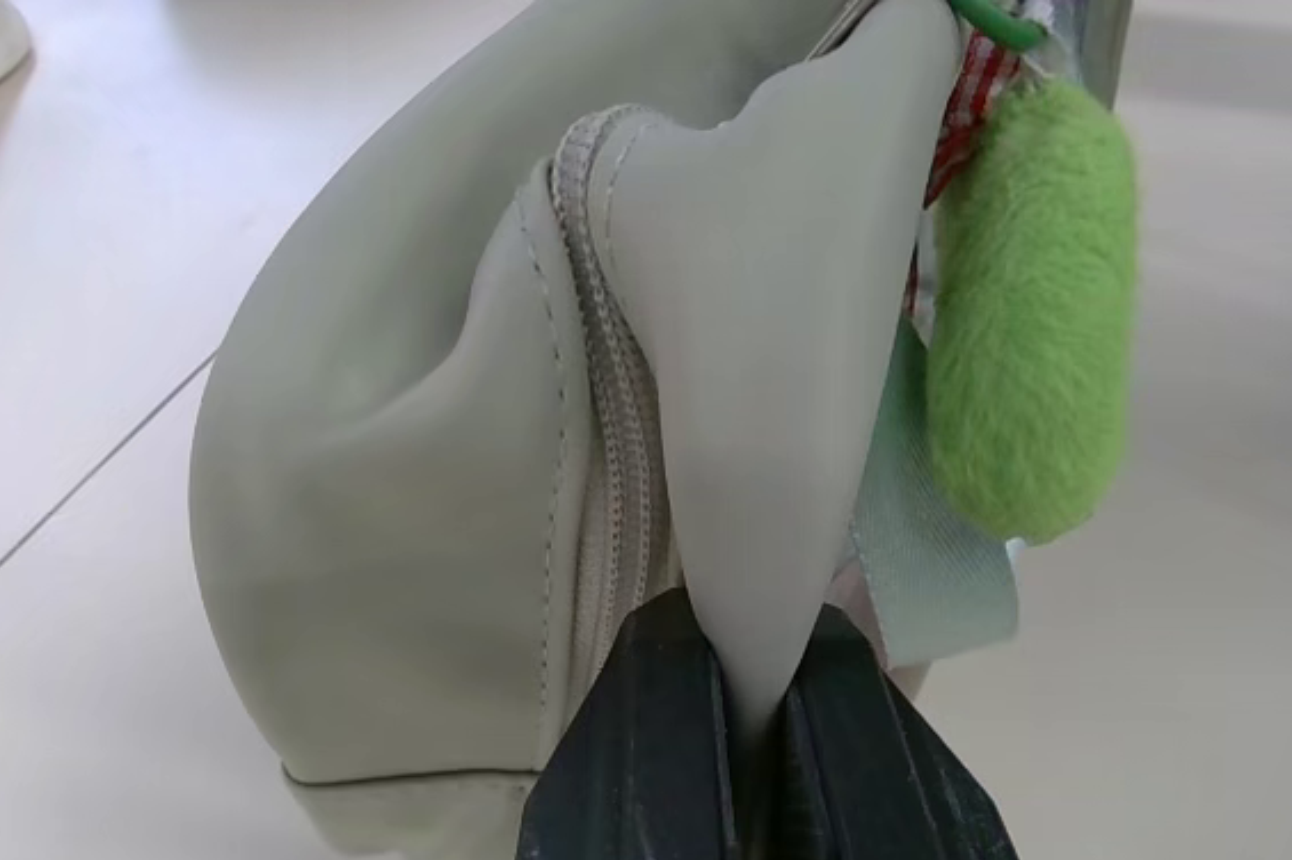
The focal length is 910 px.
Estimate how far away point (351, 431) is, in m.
0.103
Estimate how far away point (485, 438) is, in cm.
9.7
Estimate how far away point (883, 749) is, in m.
0.067
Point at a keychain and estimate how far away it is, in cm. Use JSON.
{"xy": [1034, 323], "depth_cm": 9.9}
